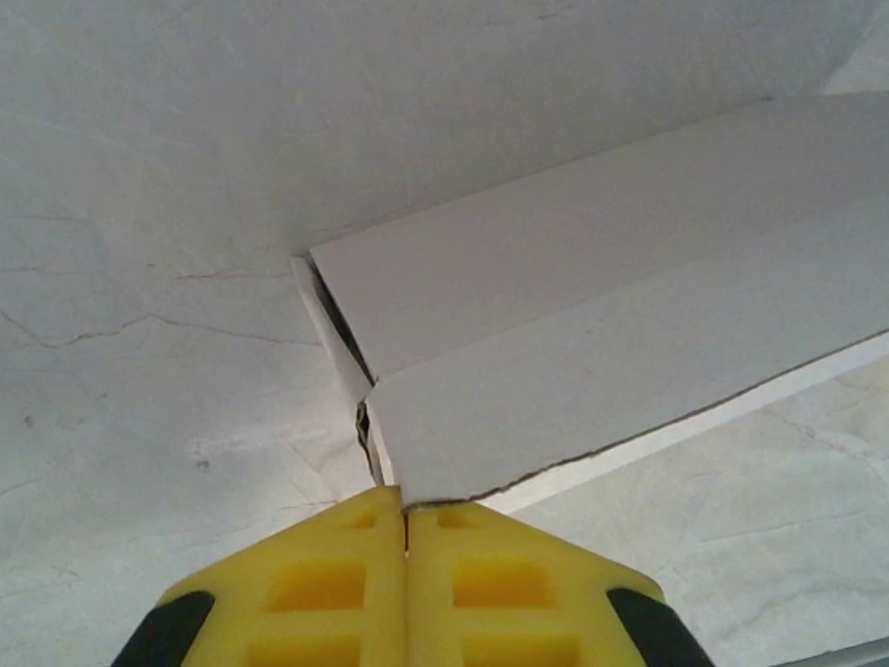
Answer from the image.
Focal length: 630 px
distance left right from fingers to the box at (623, 299), in m? Round it. -> right 0.04 meters
Approach-axis distance from fingertips to the box at (623, 299), please. Report lengths in m. Round it. -> 0.04 meters
Which way in the onboard image, up or down, gets the tool pointing at the box at (623, 299)? -> up
